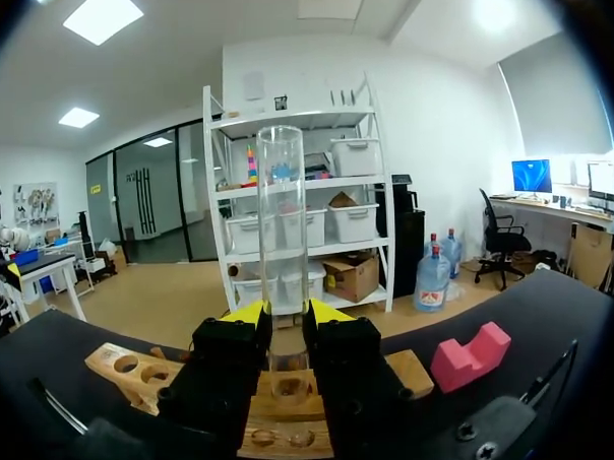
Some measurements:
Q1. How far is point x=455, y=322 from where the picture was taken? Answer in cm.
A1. 23 centimeters, roughly.

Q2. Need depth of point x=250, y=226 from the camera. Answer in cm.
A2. Depth: 128 centimeters.

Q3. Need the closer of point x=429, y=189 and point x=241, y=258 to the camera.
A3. Point x=241, y=258 is closer.

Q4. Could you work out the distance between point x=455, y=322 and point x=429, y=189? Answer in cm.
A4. Around 190 centimeters.

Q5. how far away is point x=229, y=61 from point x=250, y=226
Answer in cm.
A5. I get 162 centimeters.

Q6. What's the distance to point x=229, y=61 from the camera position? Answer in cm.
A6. It's about 145 centimeters away.

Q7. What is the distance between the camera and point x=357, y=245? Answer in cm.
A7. 133 centimeters, roughly.

